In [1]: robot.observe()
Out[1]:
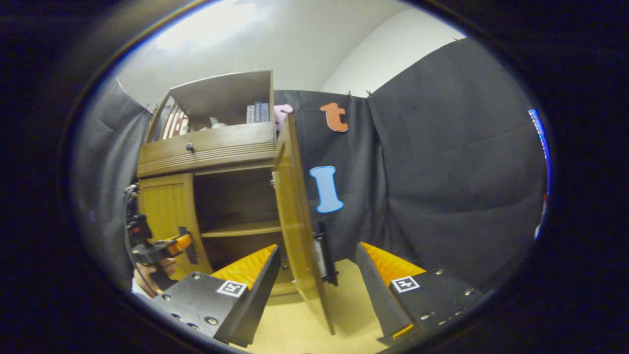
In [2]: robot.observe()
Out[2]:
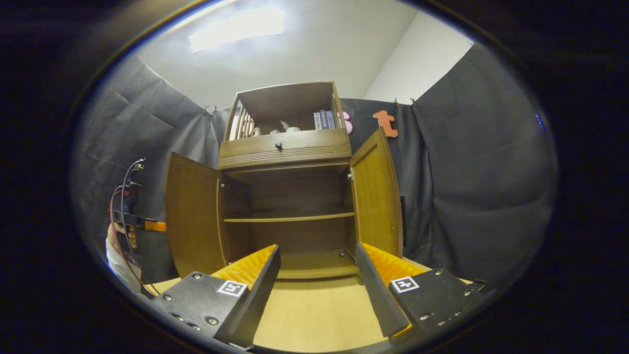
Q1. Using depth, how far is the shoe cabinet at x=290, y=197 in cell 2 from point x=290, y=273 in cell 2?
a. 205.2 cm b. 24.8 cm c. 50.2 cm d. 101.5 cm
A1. c

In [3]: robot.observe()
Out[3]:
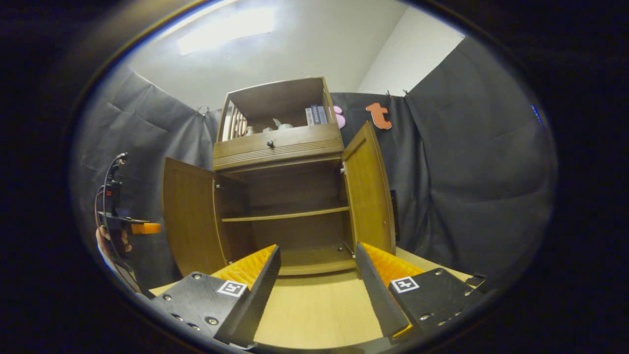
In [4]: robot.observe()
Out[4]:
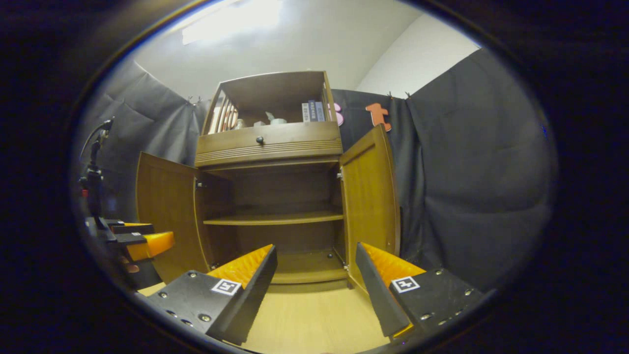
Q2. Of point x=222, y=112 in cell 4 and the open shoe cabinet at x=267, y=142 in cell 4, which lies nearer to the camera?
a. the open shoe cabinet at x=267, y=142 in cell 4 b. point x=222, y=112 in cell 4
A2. a

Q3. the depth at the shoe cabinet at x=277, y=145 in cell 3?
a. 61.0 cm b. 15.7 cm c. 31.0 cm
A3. a

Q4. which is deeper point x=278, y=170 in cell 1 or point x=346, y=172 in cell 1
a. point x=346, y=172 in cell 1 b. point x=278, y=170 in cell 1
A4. a

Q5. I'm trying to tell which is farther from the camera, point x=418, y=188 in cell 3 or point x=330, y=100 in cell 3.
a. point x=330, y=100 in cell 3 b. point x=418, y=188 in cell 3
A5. b

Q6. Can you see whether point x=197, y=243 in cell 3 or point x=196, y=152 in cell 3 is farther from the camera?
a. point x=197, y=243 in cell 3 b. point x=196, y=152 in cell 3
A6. b

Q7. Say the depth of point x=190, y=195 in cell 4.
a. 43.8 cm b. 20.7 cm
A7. a

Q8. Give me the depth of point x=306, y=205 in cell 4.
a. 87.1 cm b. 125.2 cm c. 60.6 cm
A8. a

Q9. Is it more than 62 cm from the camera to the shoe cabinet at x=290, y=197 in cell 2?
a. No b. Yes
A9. b

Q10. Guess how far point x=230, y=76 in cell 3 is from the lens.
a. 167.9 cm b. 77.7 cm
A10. a

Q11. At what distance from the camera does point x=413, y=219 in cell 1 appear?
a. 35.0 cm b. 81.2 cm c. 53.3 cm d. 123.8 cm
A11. b

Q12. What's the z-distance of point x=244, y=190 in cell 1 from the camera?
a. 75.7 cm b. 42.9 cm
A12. a

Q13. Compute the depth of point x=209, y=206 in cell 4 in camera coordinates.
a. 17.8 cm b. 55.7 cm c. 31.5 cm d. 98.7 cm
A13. b

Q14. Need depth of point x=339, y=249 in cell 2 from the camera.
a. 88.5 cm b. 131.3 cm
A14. a

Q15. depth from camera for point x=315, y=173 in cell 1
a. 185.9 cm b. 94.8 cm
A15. b

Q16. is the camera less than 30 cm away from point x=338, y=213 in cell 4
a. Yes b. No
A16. b

